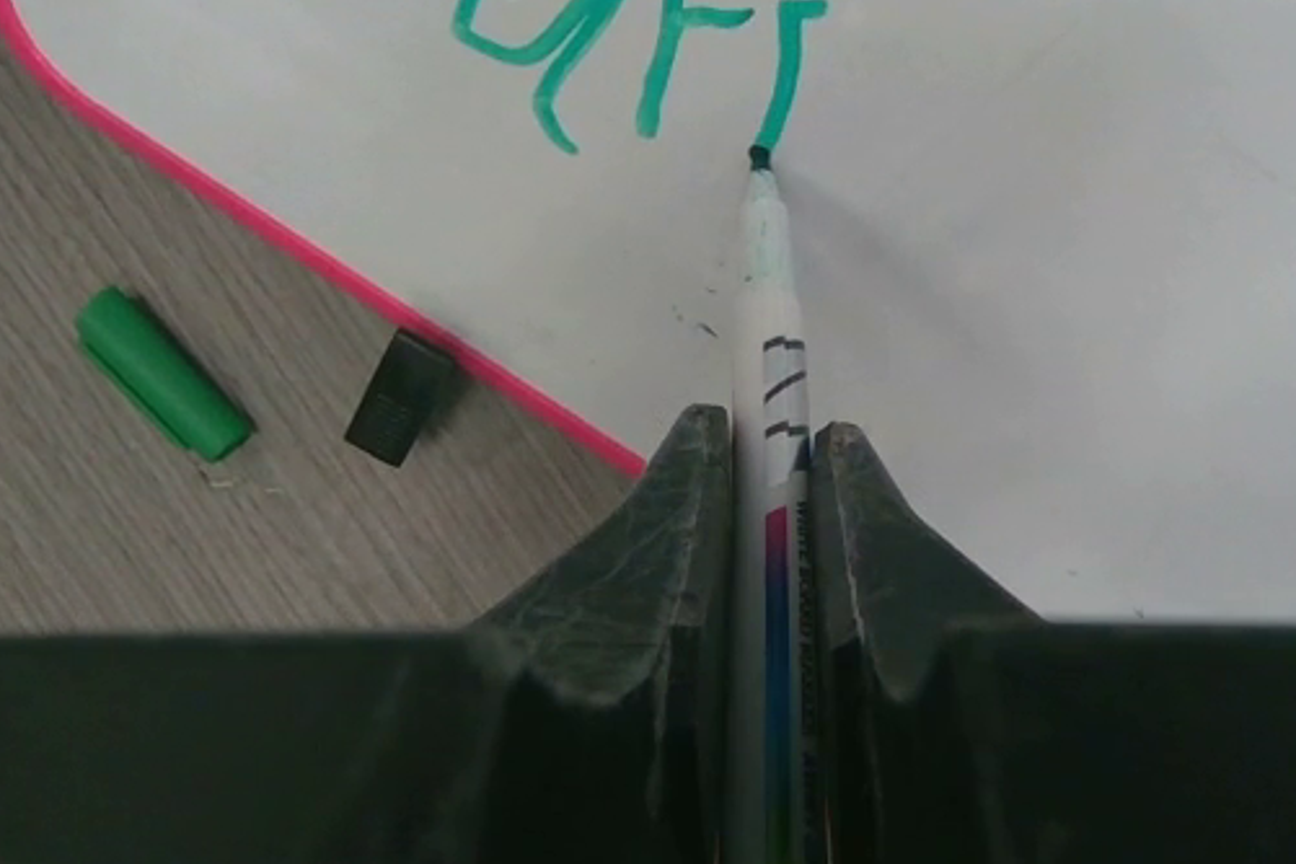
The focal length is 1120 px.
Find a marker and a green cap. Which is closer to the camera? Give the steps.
Marker: pixel (769, 826), depth ≈ 9.5 cm
Green cap: pixel (130, 347), depth ≈ 23.2 cm
Compare the depths: 9.5 < 23.2
Answer: marker
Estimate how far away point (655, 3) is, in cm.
16.8
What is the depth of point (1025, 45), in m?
0.155
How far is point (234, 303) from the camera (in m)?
0.246
